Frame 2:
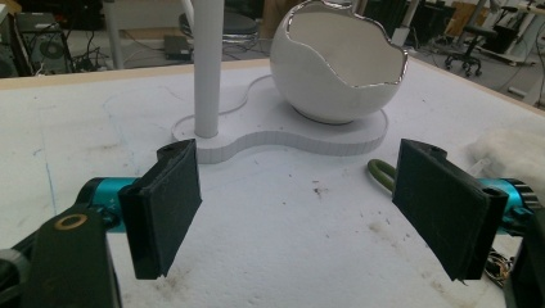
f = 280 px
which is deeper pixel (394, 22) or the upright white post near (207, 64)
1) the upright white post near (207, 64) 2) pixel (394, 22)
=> 2) pixel (394, 22)
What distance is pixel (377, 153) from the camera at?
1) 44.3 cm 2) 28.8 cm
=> 2) 28.8 cm
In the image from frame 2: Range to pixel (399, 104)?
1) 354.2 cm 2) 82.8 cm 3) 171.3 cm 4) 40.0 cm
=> 4) 40.0 cm
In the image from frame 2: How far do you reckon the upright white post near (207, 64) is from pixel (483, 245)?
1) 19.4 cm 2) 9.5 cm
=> 1) 19.4 cm
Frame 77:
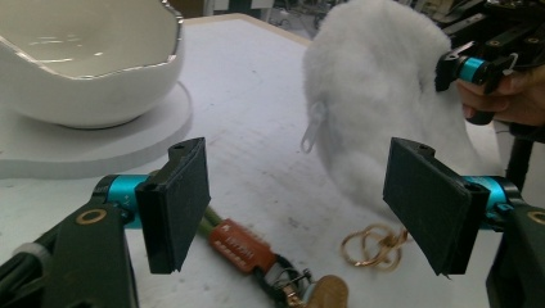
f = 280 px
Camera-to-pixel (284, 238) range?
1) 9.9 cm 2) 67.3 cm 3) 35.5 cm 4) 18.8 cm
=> 4) 18.8 cm
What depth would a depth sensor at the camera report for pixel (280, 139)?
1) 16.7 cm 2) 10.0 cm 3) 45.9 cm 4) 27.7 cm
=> 4) 27.7 cm
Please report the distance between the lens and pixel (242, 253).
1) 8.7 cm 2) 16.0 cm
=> 2) 16.0 cm
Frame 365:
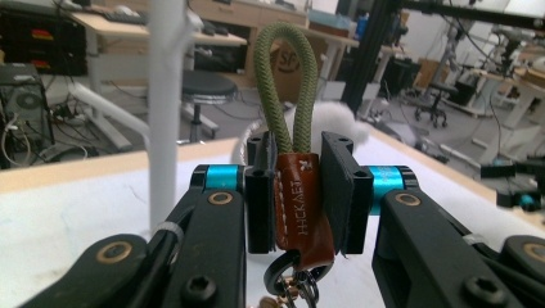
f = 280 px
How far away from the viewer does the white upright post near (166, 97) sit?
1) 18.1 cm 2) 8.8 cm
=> 1) 18.1 cm
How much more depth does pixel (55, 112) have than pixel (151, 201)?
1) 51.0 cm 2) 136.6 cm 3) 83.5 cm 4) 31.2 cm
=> 2) 136.6 cm
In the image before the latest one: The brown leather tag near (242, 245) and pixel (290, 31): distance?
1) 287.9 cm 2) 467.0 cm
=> 1) 287.9 cm
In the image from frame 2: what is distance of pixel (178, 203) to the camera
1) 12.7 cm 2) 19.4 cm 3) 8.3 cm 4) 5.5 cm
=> 3) 8.3 cm
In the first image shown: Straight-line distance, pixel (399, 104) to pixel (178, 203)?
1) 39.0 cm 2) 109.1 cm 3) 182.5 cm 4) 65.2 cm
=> 1) 39.0 cm
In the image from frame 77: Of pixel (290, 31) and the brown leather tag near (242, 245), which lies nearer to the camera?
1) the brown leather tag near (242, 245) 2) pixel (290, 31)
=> 1) the brown leather tag near (242, 245)
